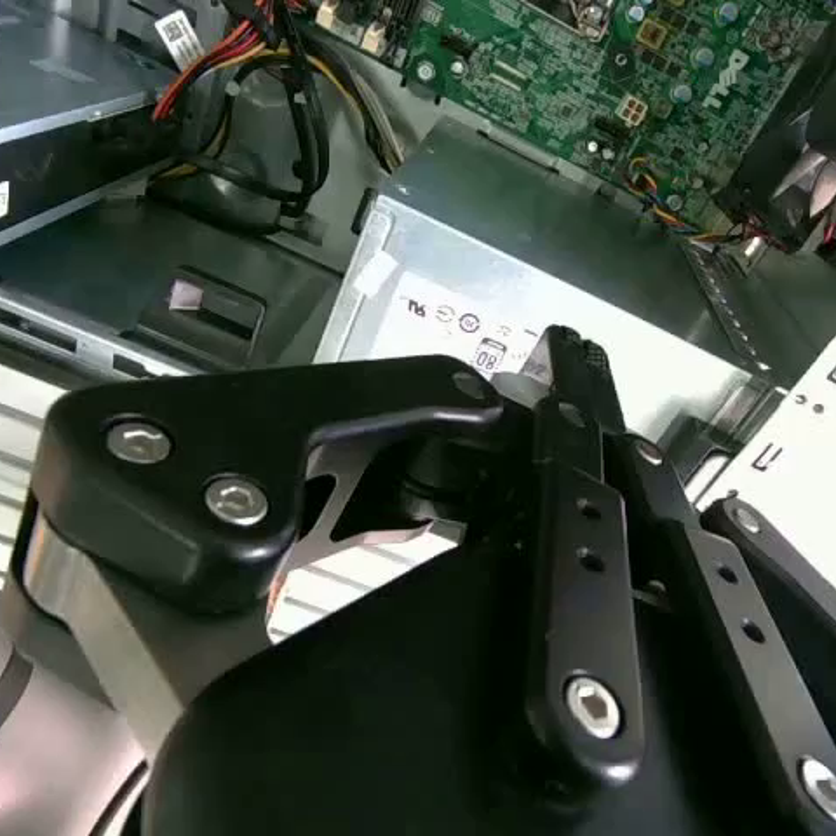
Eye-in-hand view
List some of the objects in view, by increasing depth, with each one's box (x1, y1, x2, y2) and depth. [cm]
black cable bundle: [305, 28, 392, 172], 29.6 cm
green motherboard: [402, 0, 836, 230], 29.9 cm
black cable bundle: [152, 0, 331, 235], 31.8 cm

